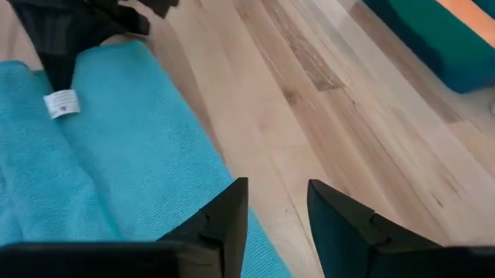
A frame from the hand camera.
1. What's the remaining forward stroke to the small white tag at (61, 101)?
a. 13 centimeters b. 21 centimeters
a
2. Gripper needs to go left or right to reach the small white tag at (61, 101)?
a. right b. left
b
